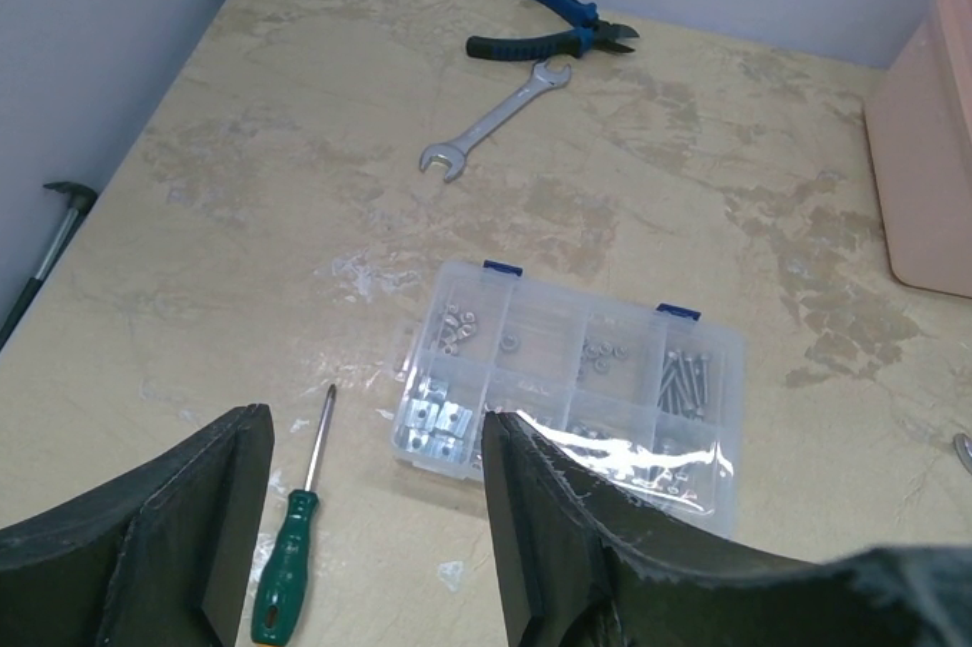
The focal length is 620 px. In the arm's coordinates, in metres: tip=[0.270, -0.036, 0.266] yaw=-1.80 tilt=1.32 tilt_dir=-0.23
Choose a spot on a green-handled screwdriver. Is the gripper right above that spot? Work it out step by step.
Green-handled screwdriver: pixel (294, 560)
Where the gripper would land: (393, 553)
Error right in the image ≈ -0.056 m
Error up in the image ≈ -0.006 m
Image right, in the arm's axes = (cos(yaw), sin(yaw)) = (cos(-1.80), sin(-1.80)) = (-0.227, -0.974)
Image up, in the arm's axes = (-sin(yaw), cos(yaw)) = (0.974, -0.227)
Move = error right × image right + error up × image up = -0.056 × (-0.227, -0.974) + (-0.006) × (0.974, -0.227) = (0.007, 0.056) m
Goal = tip + move = (0.270, -0.036) + (0.007, 0.056) = (0.277, 0.020) m
Distance to move = √(0.007² + 0.056²) = 0.056 m
Lined up (within 0.02 m)? 0.056 ≥ 0.02, so no
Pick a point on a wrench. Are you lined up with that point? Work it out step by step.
Wrench: pixel (494, 116)
Where the gripper would land: (393, 553)
Error right in the image ≈ 0.082 m
Error up in the image ≈ 0.344 m
Image right, in the arm's axes = (cos(yaw), sin(yaw)) = (cos(-1.80), sin(-1.80)) = (-0.227, -0.974)
Image up, in the arm's axes = (-sin(yaw), cos(yaw)) = (0.974, -0.227)
Move = error right × image right + error up × image up = 0.082 × (-0.227, -0.974) + 0.344 × (0.974, -0.227) = (0.316, -0.158) m
Goal = tip + move = (0.270, -0.036) + (0.316, -0.158) = (0.586, -0.194) m
Distance to move = √(0.316² + (-0.158)²) = 0.353 m
Lined up (within 0.02 m)? 0.353 ≥ 0.02, so no
